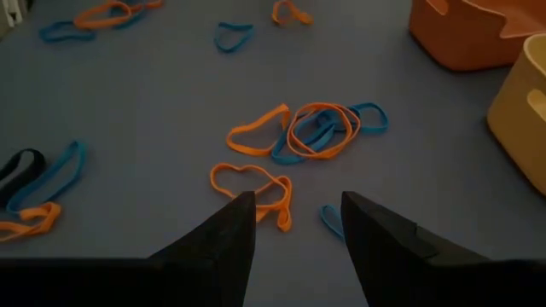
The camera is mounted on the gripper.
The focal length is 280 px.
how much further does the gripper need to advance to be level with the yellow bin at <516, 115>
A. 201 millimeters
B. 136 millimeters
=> B
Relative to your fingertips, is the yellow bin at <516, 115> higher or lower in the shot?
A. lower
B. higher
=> B
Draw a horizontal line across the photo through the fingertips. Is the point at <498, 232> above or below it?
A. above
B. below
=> B
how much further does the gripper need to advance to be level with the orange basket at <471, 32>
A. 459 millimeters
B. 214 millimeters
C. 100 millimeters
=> B
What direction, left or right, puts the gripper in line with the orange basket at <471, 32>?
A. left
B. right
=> B
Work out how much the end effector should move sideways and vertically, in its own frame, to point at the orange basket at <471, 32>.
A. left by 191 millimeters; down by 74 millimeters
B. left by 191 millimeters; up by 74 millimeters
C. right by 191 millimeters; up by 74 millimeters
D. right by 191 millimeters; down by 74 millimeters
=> C
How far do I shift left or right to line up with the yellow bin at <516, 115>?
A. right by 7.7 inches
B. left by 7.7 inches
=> A
